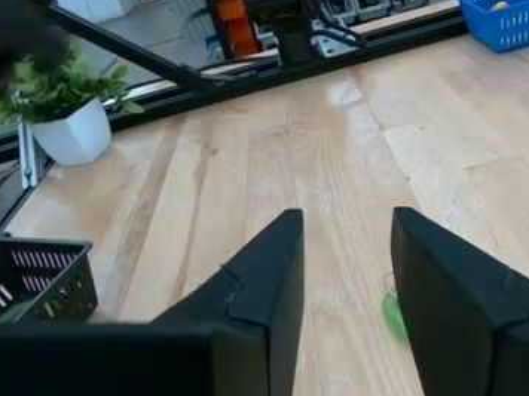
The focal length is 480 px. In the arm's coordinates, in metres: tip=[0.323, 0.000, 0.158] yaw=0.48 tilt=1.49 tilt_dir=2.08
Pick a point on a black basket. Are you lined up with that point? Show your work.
Black basket: at (23, 282)
Where the gripper would land if lowered straight down: below the picture
Offset right in the picture ≈ -0.283 m
Offset up in the picture ≈ 0.212 m
Picture right, in the arm's axes = (cos(yaw), sin(yaw)) = (cos(0.48), sin(0.48)) = (0.887, 0.462)
Picture up, in the arm's axes = (-sin(yaw), cos(yaw)) = (-0.462, 0.887)
Move = offset right × picture right + offset up × picture up = -0.283 × (0.887, 0.462) + 0.212 × (-0.462, 0.887) = (-0.349, 0.057) m
Target = tip + move = (0.323, 0.000) + (-0.349, 0.057) = (-0.026, 0.057) m
Length of the move = √((-0.349)² + 0.057²) = 0.354 m
Lined up (within 0.02 m)? 0.354 ≥ 0.02, so no
